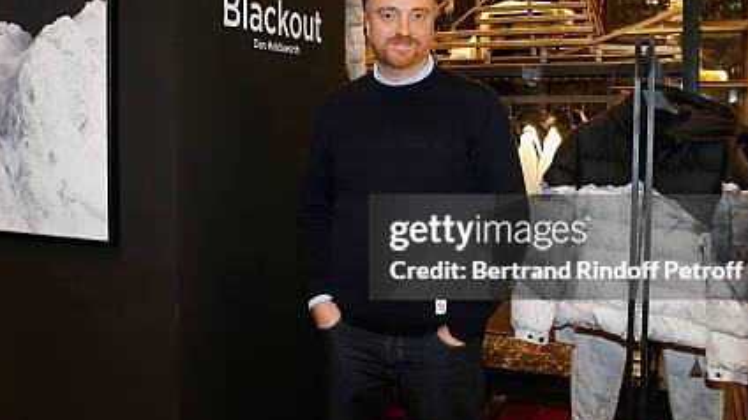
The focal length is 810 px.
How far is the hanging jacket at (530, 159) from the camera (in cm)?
409.8
